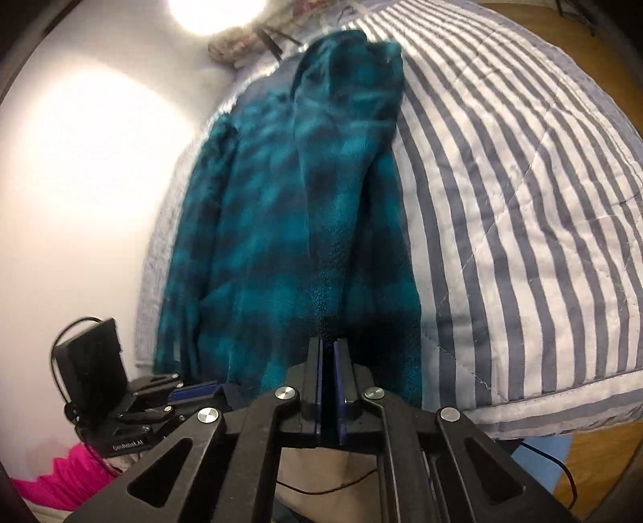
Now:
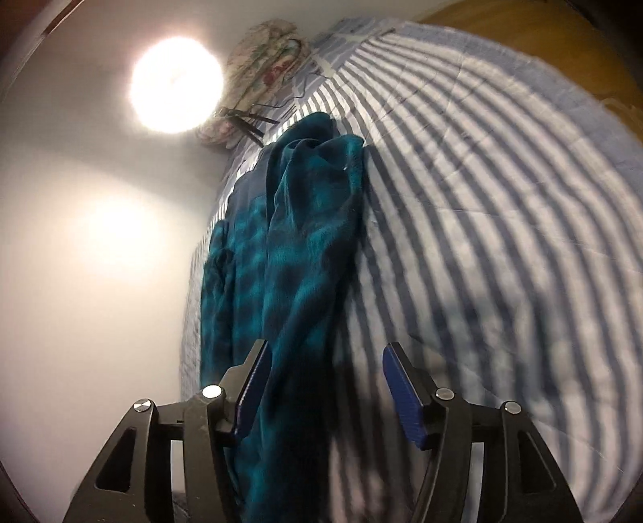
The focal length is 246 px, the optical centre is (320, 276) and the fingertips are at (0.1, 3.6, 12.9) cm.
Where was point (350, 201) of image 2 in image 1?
[395, 81]
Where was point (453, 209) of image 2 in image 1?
[475, 97]
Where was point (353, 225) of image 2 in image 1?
[398, 96]
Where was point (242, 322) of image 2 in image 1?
[239, 183]
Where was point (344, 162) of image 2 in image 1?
[386, 57]
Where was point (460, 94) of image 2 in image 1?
[490, 43]
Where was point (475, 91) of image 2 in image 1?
[503, 44]
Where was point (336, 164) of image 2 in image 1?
[378, 57]
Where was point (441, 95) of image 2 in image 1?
[474, 40]
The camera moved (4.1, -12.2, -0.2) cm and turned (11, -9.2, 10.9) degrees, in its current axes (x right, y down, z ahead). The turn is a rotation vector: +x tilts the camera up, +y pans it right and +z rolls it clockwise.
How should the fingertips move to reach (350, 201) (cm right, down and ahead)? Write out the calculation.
Match in image 1: (395, 81)
Lens distortion: too large to triangulate
Depth ≈ 23.8 cm
Right of the camera ≈ 3.0 cm
Down from the camera ≈ -7.5 cm
Offset = (right, down, depth) - fingertips = (3.0, -7.5, 23.8) - (0.1, 3.6, 12.9) = (2.9, -11.1, 10.9) cm
If I closed now, would that point be between the fingertips? no
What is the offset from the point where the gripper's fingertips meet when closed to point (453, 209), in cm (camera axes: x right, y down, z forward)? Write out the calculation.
Match in image 1: (475, 97)
Lens distortion: too large to triangulate
Depth ≈ 16.9 cm
Right of the camera ≈ 10.4 cm
Down from the camera ≈ -5.3 cm
Offset = (right, down, depth) - fingertips = (10.4, -5.3, 16.9) - (0.1, 3.6, 12.9) = (10.3, -8.9, 4.0) cm
If I closed now, would that point be between the fingertips? no
